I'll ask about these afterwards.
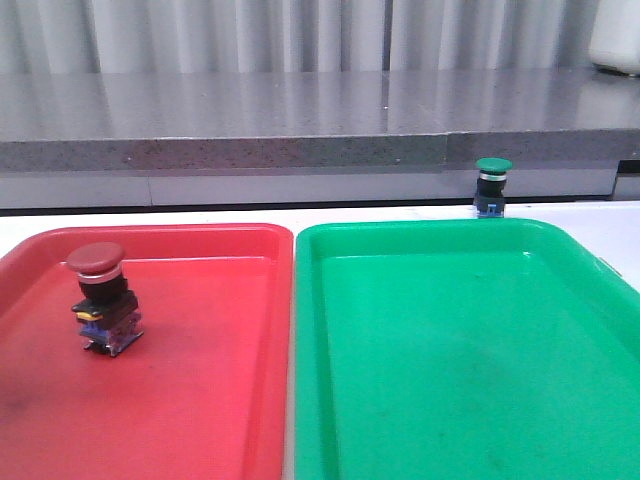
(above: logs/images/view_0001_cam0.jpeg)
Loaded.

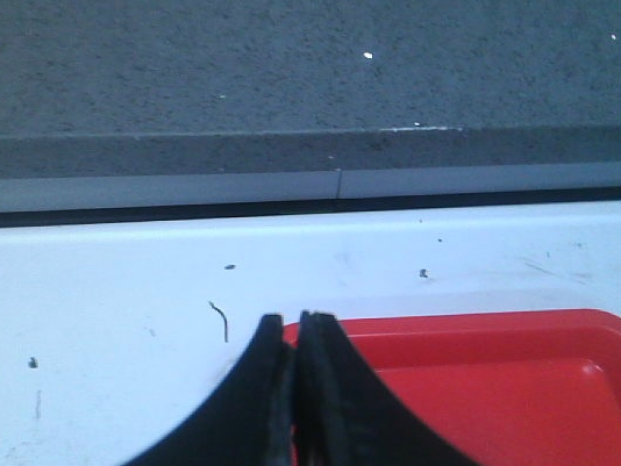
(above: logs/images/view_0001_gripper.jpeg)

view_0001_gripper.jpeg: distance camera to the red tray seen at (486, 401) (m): 0.376
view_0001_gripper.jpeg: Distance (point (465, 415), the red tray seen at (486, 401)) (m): 0.018
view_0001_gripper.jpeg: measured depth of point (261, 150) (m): 0.398
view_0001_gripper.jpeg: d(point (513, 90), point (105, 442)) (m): 0.368
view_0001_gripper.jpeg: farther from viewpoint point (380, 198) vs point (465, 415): point (380, 198)
